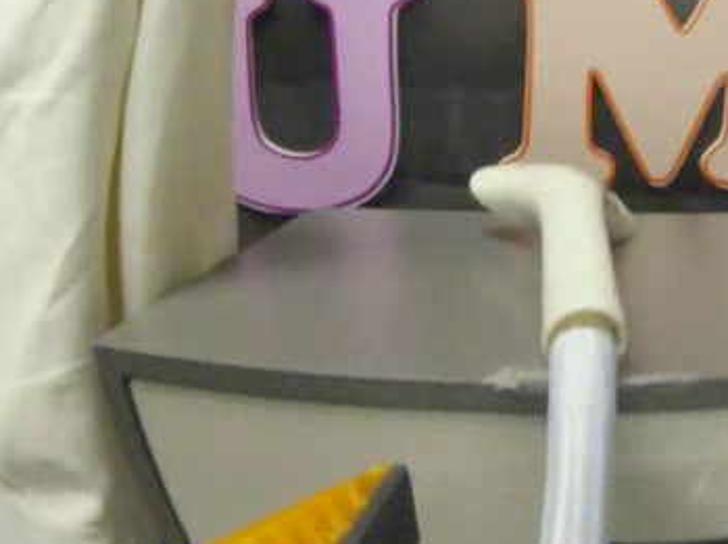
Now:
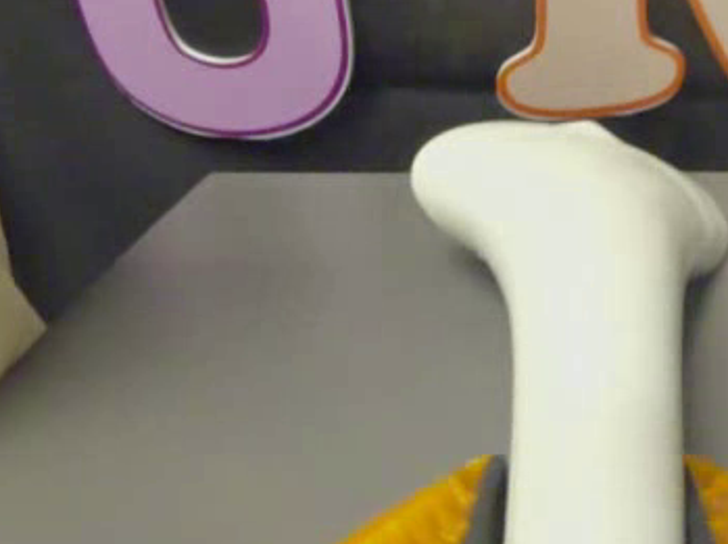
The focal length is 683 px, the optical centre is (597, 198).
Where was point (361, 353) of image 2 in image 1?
[453, 255]
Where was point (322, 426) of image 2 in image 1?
[441, 272]
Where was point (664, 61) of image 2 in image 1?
[602, 162]
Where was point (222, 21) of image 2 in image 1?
[301, 127]
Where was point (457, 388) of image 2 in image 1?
[508, 262]
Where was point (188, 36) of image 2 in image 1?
[272, 136]
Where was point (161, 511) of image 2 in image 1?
[358, 294]
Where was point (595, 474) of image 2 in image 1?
[586, 234]
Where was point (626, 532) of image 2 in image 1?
[600, 244]
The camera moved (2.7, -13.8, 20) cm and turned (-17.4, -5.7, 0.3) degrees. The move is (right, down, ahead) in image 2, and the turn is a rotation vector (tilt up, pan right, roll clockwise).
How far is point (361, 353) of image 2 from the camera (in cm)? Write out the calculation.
Same point in image 1: (453, 255)
Lens distortion: too large to triangulate
Depth by eye ≈ 19.9 cm
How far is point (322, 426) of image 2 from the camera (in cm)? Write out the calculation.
Same point in image 1: (441, 272)
Lens distortion: too large to triangulate
Depth by eye ≈ 16.9 cm
